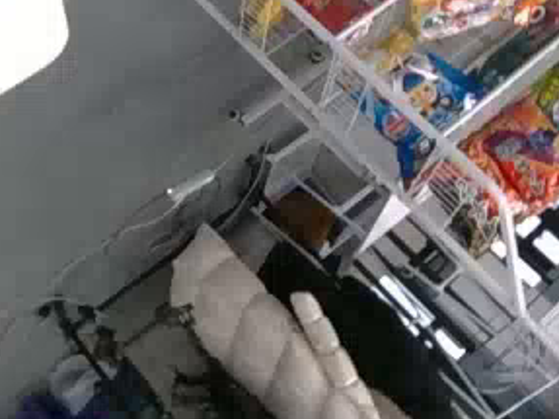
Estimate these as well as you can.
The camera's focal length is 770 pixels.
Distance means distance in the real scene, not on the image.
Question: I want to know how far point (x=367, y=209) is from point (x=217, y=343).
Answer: 0.98 metres

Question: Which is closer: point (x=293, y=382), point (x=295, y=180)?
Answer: Point (x=293, y=382)

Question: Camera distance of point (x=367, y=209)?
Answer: 3.70 metres

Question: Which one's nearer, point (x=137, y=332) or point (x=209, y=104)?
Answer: Point (x=209, y=104)

